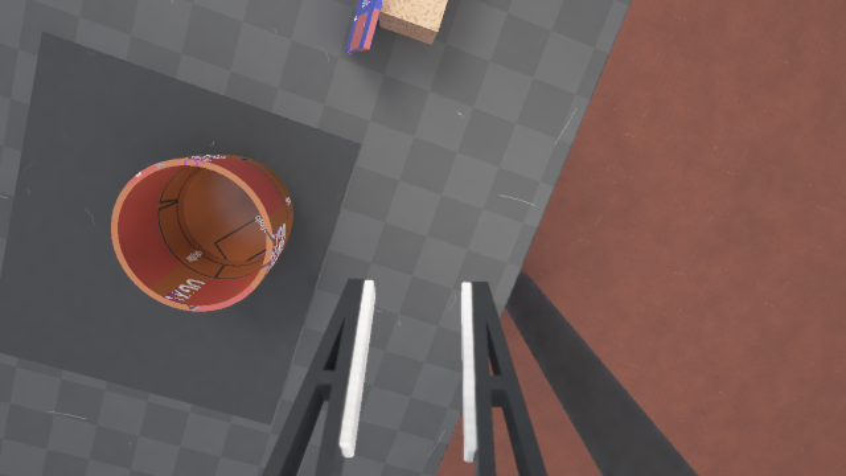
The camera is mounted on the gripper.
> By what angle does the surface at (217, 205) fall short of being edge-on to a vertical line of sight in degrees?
90
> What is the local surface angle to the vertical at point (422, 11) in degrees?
90
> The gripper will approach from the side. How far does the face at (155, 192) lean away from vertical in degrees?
2
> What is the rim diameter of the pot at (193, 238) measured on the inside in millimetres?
96
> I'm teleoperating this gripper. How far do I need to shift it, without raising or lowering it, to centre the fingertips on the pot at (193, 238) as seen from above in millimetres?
144
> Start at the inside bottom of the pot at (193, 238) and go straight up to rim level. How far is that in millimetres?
90
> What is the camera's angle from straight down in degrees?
14
